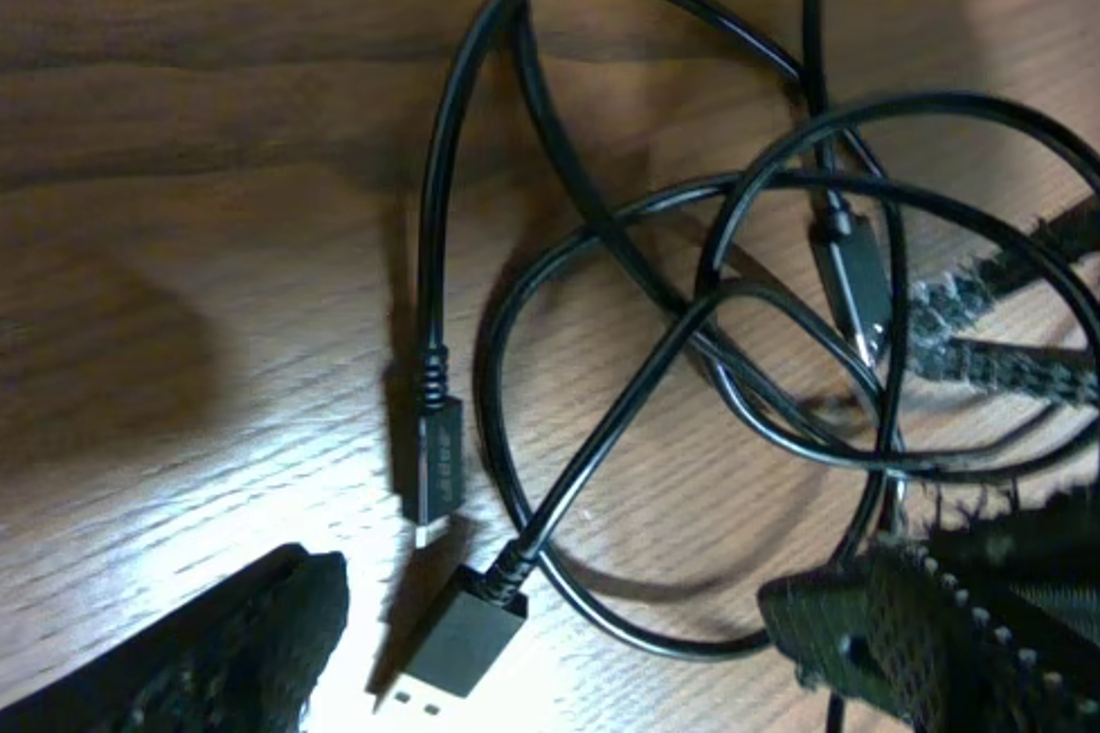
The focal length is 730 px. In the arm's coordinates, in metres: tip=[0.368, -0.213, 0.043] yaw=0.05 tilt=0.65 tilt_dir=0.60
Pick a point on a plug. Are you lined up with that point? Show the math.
Plug: at (466, 630)
Where the gripper would land if lowered straight down: (468, 480)
Error right in the picture ≈ -0.002 m
Error up in the picture ≈ -0.027 m
Picture right, in the arm's axes = (cos(yaw), sin(yaw)) = (cos(0.05), sin(0.05)) = (0.999, 0.050)
Picture up, in the arm's axes = (-sin(yaw), cos(yaw)) = (-0.050, 0.999)
Move = error right * picture right + error up * picture up = -0.002 * (0.999, 0.050) + (-0.027) * (-0.050, 0.999) = (-0.001, -0.027) m
Goal = tip + move = (0.368, -0.213) + (-0.001, -0.027) = (0.367, -0.240) m
Length of the move = sqrt((-0.001)^2 + (-0.027)^2) = 0.027 m
Lined up (within 0.02 m)? 0.027 >= 0.02, so no
